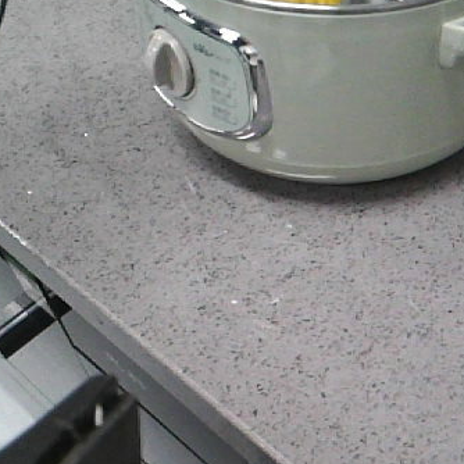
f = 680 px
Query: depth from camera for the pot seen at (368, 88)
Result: 0.36 meters.
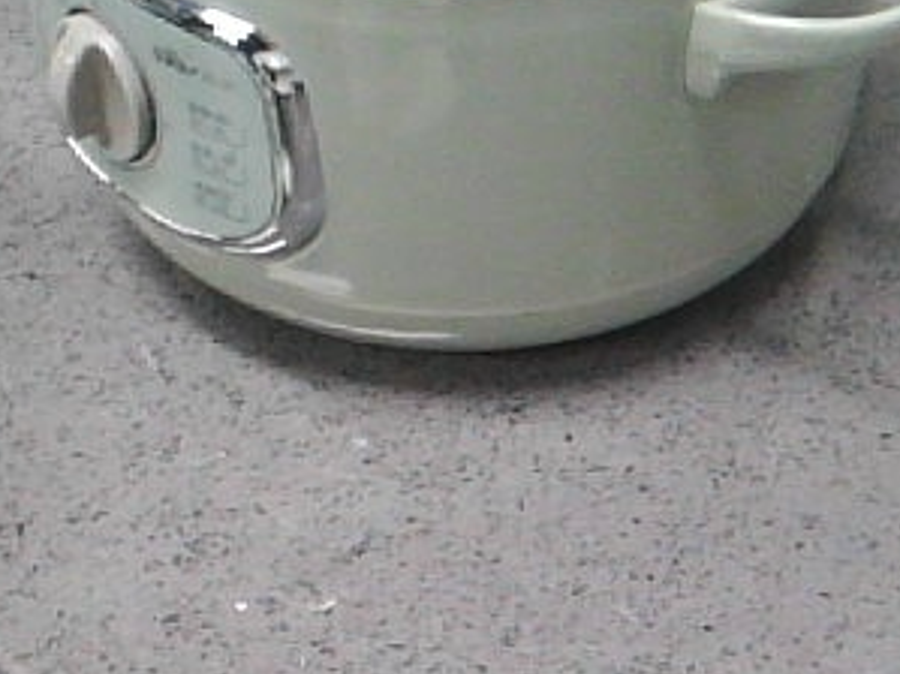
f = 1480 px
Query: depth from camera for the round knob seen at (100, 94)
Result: 0.38 meters.
